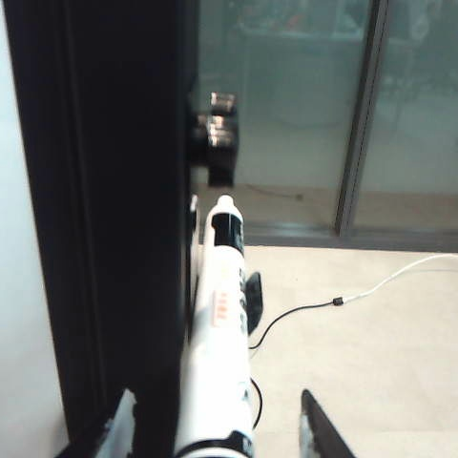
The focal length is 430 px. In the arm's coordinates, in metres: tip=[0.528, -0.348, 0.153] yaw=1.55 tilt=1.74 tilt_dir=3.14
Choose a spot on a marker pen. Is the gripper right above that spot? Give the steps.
Marker pen: at (217, 324)
Going straight down, the gripper lands at: (216, 396)
Offset right in the image ≈ -0.002 m
Offset up in the image ≈ 0.017 m
Image right, in the arm's axes = (cos(yaw), sin(yaw)) = (cos(1.55), sin(1.55)) = (0.021, 1.000)
Image up, in the arm's axes = (-sin(yaw), cos(yaw)) = (-1.000, 0.021)
Move = offset right × image right + offset up × image up = -0.002 × (0.021, 1.000) + 0.017 × (-1.000, 0.021) = (-0.017, -0.002) m
Goal = tip + move = (0.528, -0.348) + (-0.017, -0.002) = (0.511, -0.350) m
Distance to move = √((-0.017)² + (-0.002)²) = 0.017 m
Lined up (within 0.02 m)? 0.017 < 0.02, so yes
